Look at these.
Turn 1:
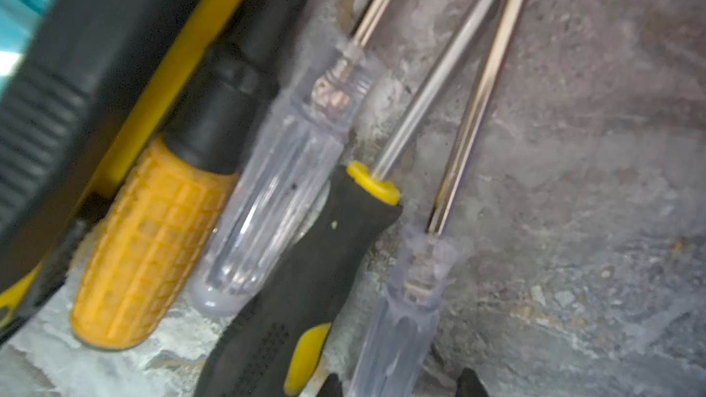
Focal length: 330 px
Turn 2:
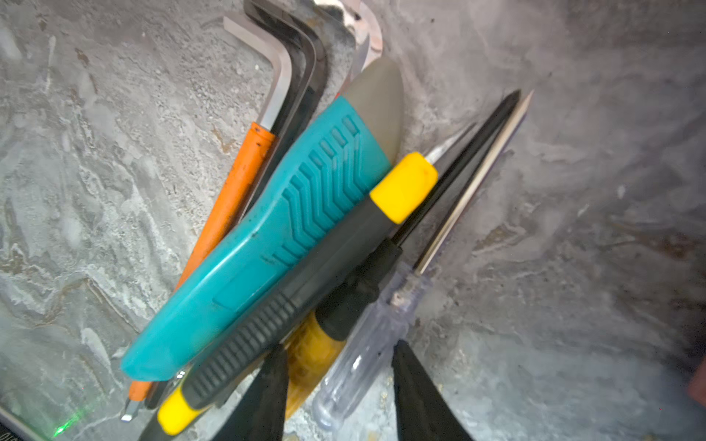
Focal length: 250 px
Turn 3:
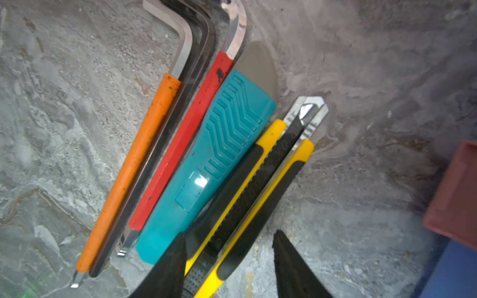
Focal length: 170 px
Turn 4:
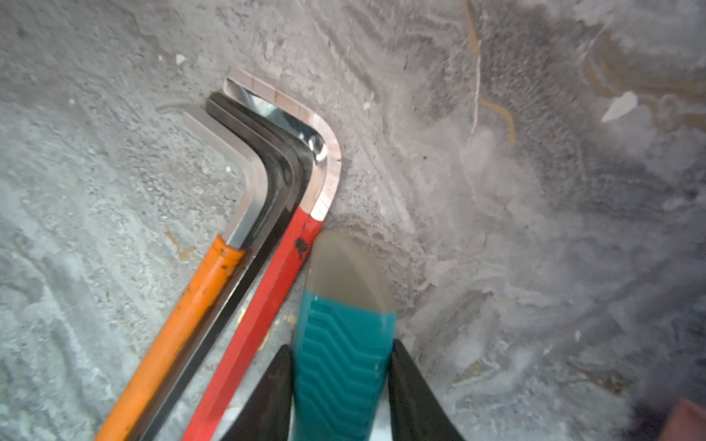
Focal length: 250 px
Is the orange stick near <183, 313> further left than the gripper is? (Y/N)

Y

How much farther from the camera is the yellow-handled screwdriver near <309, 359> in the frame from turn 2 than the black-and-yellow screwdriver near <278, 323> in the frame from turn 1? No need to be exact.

2 centimetres

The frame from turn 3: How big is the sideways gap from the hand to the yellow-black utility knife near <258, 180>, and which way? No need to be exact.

Right: 2 centimetres

